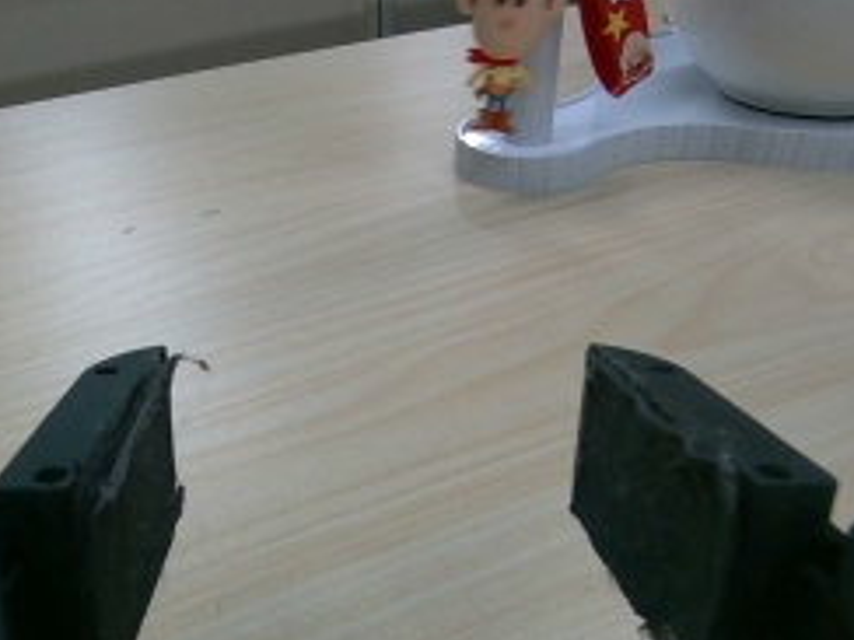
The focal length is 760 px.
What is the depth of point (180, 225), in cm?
29.8
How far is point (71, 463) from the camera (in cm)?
7.2
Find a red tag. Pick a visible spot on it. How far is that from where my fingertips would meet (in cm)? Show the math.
Where the fingertips would meet: at (382, 397), depth ≈ 11.4 cm
Red tag: at (614, 15), depth ≈ 27.3 cm
Forward = object depth − fingertip depth = 27.3 − 11.4 = 15.9 cm
Right of the fingertips ≈ 9.8 cm
Down from the fingertips ≈ -12.7 cm
Total distance = √(forward² + right² + down²) = √(15.9² + 9.8² + (-12.7)²) = 22.6 cm
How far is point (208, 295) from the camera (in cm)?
25.3
